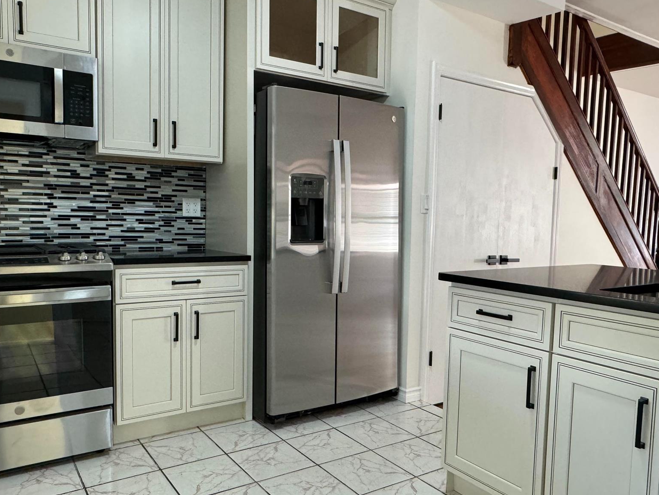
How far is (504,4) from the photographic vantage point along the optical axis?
3.27 metres

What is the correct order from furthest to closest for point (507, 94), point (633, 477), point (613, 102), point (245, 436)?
point (613, 102) → point (507, 94) → point (245, 436) → point (633, 477)

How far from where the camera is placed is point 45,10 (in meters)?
2.55

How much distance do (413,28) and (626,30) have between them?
2060 millimetres

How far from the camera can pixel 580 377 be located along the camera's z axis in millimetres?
1724

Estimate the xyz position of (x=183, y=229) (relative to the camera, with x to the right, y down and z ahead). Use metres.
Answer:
(-0.92, -0.11, 3.37)

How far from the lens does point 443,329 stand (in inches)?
136

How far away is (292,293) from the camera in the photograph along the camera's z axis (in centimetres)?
286

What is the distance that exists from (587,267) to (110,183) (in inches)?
102

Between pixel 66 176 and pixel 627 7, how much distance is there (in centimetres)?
380

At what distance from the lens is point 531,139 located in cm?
379

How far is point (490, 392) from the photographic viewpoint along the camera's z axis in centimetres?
201

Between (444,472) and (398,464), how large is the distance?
8.0 inches

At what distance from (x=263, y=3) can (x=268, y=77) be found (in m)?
0.41

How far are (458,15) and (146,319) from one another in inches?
101

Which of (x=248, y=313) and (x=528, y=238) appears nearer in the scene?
(x=248, y=313)

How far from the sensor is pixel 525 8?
333 cm

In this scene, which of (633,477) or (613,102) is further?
(613,102)

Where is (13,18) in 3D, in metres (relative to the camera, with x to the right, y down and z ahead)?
(-1.45, -1.05, 2.47)

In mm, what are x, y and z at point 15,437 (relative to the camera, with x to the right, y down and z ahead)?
(-1337, 809, 2268)

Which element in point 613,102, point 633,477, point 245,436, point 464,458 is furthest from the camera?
point 613,102

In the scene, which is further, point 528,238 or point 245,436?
point 528,238

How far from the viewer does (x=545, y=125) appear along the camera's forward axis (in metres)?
3.88
